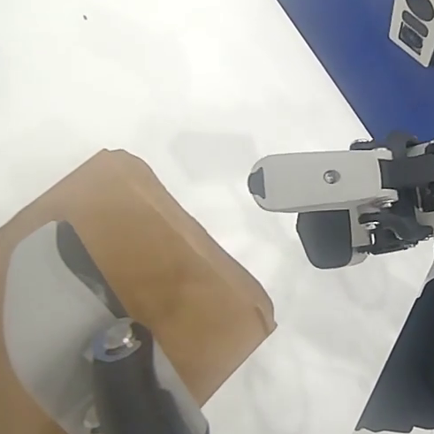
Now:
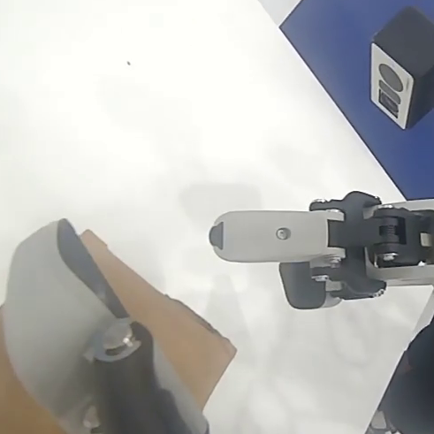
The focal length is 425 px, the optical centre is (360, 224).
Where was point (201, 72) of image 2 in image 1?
[173, 26]
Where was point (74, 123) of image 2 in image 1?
[16, 81]
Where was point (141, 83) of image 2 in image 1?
[100, 36]
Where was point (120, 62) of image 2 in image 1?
[75, 10]
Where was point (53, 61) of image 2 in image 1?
out of view
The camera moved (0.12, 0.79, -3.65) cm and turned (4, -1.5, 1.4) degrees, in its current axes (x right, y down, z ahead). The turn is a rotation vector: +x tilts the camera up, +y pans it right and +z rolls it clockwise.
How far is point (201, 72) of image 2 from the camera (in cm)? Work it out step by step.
In image 1: (173, 26)
Lens distortion: too large to triangulate
Depth ≈ 38.3 cm
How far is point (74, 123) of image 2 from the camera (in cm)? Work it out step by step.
In image 1: (16, 81)
Lens distortion: too large to triangulate
Depth ≈ 27.4 cm
